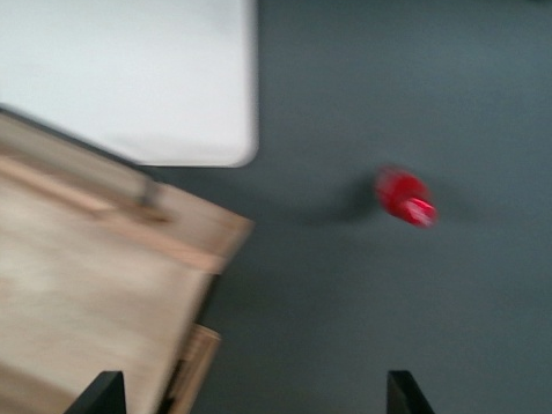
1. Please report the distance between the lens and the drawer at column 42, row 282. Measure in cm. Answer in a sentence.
The camera sees the drawer at column 42, row 282 at a depth of 43.0cm.
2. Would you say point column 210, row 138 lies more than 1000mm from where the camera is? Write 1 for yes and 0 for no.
0
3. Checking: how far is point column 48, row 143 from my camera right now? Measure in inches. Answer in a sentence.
From the viewpoint of this photo, point column 48, row 143 is 16.0in away.
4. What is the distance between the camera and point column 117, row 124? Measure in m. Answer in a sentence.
Seen from the camera, point column 117, row 124 lies at a depth of 0.629m.
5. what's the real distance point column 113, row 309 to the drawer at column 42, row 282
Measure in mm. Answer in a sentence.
Measured point to point, point column 113, row 309 and the drawer at column 42, row 282 are 75mm apart.
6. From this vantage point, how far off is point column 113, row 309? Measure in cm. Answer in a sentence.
From the lens, point column 113, row 309 is about 42.8cm away.
